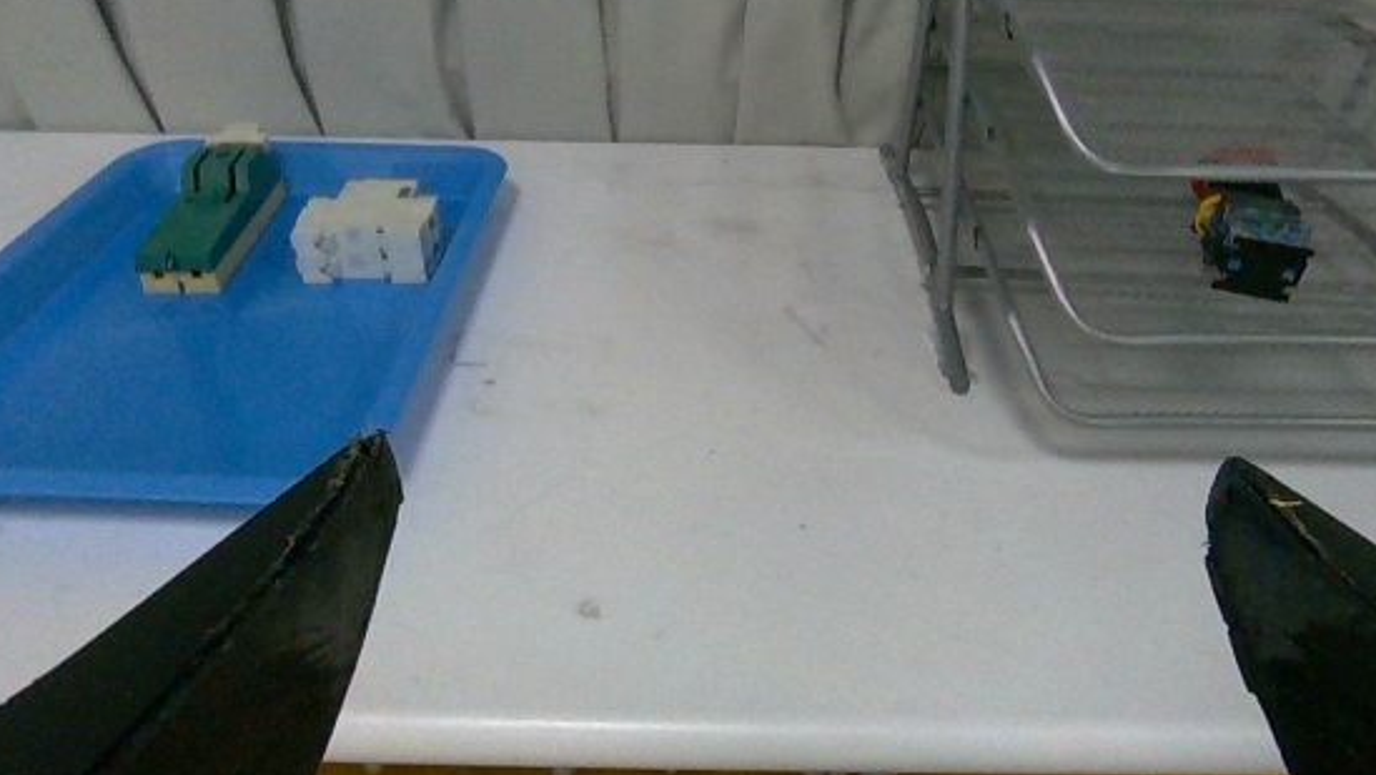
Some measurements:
(1) how wide the white terminal block at (x=367, y=237) is, in inches? No need to be exact.
Solution: Roughly 3 in.
(2) What depth would a depth sensor at the camera report for the green-and-cream switch block at (x=211, y=216), in inches? No need to be exact.
Solution: Its depth is about 23 in.
